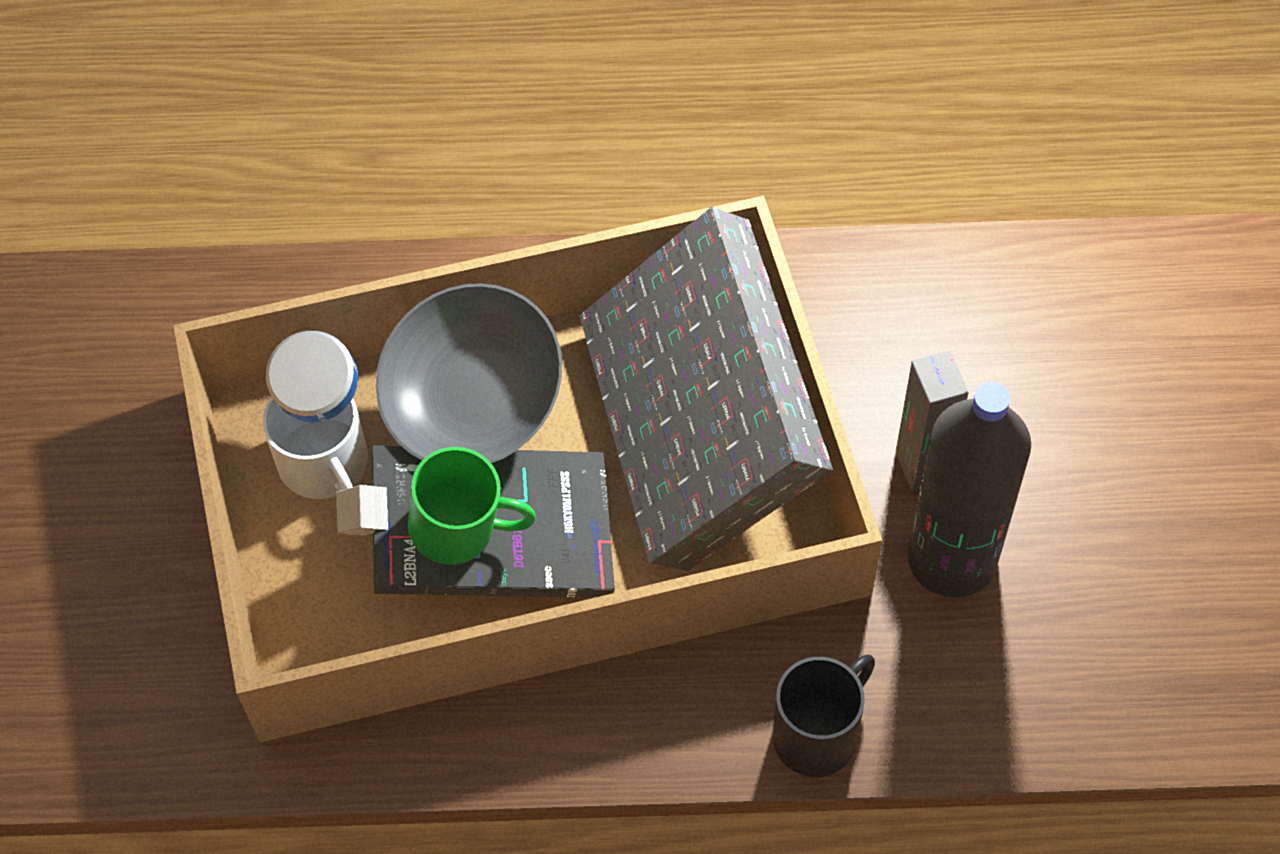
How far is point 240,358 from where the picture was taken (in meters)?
2.160

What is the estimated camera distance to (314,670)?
75.47 inches

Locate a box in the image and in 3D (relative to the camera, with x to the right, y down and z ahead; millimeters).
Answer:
[924, 407], at (265, -18, 1997)

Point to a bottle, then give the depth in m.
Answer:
(968, 493), 1.887 m

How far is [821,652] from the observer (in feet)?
6.715

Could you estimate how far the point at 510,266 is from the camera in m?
2.139

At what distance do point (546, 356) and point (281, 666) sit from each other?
1.282ft

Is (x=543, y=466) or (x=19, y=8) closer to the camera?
(x=543, y=466)

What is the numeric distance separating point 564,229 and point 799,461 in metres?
1.307

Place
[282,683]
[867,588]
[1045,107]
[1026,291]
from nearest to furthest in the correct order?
[282,683], [867,588], [1026,291], [1045,107]

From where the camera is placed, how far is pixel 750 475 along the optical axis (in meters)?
1.978

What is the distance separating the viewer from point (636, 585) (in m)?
2.081

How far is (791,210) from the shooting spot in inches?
125.81

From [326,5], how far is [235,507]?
58.33 inches

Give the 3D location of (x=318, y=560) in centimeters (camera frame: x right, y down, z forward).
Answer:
(-31.5, 13.1, 210.1)

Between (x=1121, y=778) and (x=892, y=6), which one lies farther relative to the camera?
(x=892, y=6)

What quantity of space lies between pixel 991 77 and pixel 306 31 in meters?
1.074

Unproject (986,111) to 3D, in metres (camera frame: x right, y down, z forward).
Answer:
(0.530, -0.483, 3.279)

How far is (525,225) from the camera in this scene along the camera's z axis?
319.1 centimetres
